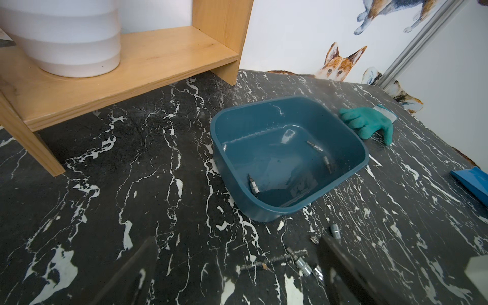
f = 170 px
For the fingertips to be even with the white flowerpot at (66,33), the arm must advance 6 in.
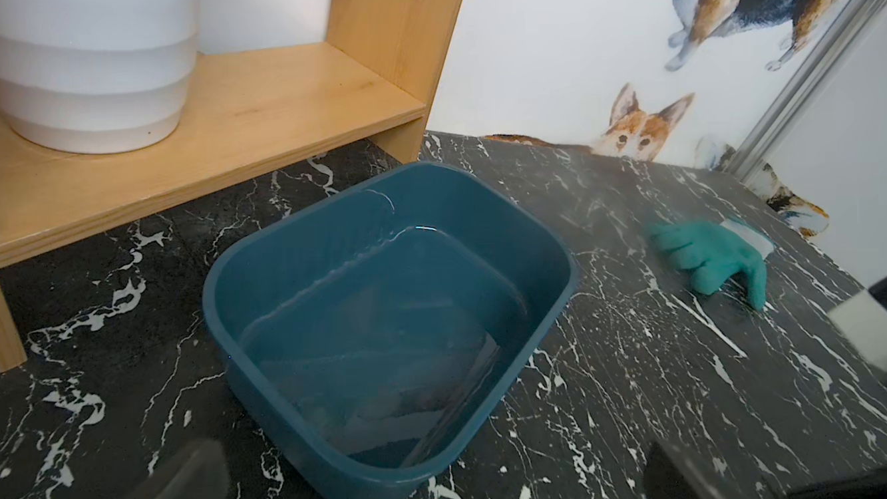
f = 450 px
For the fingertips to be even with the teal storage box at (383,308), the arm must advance 8 in.
